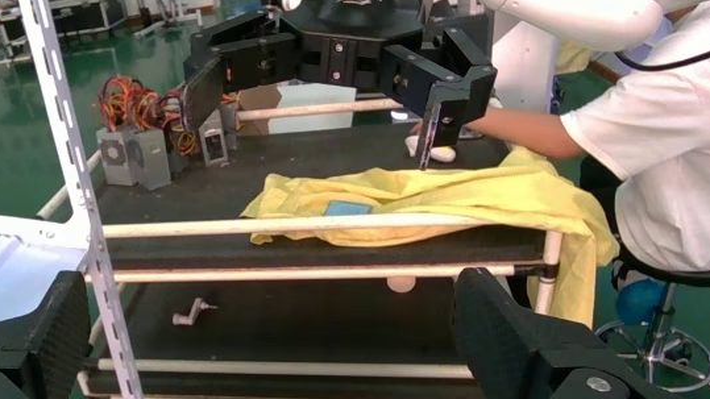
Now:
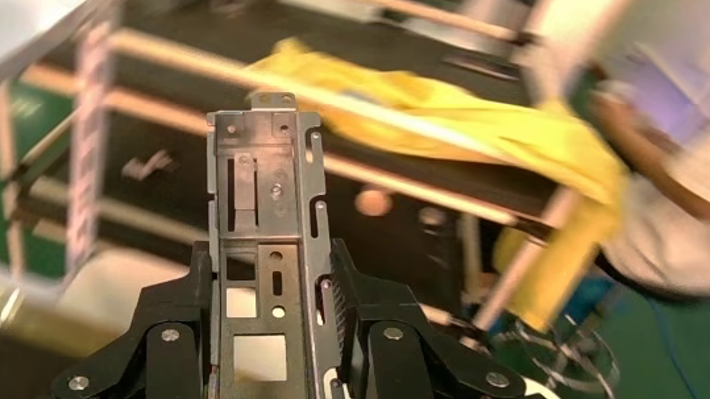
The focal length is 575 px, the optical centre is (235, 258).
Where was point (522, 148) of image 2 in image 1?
[492, 209]
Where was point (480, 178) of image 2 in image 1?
[470, 243]
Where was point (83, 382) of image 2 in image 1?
on the gripper
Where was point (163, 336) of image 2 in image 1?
on the gripper
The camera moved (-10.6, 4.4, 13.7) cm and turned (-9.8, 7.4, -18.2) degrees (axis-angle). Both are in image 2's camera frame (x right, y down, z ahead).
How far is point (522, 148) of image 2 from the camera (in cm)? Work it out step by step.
Match in image 1: (492, 209)
Lens distortion: small
Without the rotation = (492, 209) rotated by (9.8, -7.4, 18.2) degrees = (429, 184)
Shift in x = 429 - 522 = -93 px
Pixels from centre = 429 - 235 = 194 px
Depth = (focal length * move right - pixels from centre * move ahead) / shift = (575 * (-10.6) - 194 * 13.7) / (-93) = (-6095 - 2657.8) / (-93) = -8752.8 / (-93) = 94.1 cm
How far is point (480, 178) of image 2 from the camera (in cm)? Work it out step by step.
Match in image 1: (470, 243)
Lens distortion: small
Without the rotation = (470, 243) rotated by (9.8, -7.4, 18.2) degrees = (398, 208)
Shift in x = 398 - 480 = -82 px
Pixels from centre = 398 - 235 = 163 px
Depth = (focal length * move right - pixels from centre * move ahead) / shift = (575 * (-10.6) - 163 * 13.7) / (-82) = (-6095 - 2233.1) / (-82) = -8328.1 / (-82) = 101.6 cm
